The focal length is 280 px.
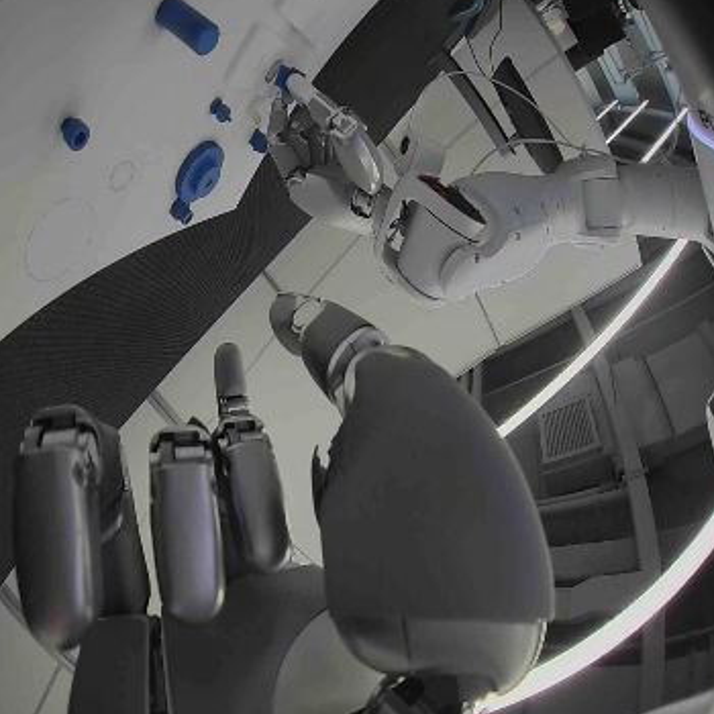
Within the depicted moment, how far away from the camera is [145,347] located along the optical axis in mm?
398

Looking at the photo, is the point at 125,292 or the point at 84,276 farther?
the point at 125,292

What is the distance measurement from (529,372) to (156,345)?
292.0 cm

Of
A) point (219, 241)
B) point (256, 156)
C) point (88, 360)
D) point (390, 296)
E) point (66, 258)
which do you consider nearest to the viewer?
point (66, 258)

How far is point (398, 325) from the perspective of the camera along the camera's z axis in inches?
47.92

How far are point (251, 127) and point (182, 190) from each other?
4.14 inches

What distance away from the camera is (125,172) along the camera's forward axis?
14.3cm

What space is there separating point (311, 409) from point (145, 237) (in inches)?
35.63

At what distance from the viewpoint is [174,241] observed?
288 mm

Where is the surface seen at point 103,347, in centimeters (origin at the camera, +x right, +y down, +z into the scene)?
(-32.3, -2.3, 25.7)

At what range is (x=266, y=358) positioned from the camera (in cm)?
104.7

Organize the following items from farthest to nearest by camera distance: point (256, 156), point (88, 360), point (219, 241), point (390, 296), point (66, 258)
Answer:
1. point (390, 296)
2. point (219, 241)
3. point (256, 156)
4. point (88, 360)
5. point (66, 258)

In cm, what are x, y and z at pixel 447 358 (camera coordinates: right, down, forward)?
(42.0, -0.4, 126.1)

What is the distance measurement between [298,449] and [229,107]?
3.352ft

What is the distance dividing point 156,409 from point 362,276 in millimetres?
944

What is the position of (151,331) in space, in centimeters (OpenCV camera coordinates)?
(-34.5, -4.7, 38.6)

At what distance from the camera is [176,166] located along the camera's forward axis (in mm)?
196

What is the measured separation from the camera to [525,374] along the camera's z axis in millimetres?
2489

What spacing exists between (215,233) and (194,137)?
21.1 centimetres

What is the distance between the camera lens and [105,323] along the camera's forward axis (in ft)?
0.774

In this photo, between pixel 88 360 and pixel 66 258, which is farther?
pixel 88 360

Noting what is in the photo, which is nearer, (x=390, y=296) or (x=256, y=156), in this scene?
(x=256, y=156)

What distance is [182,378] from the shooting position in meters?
0.948
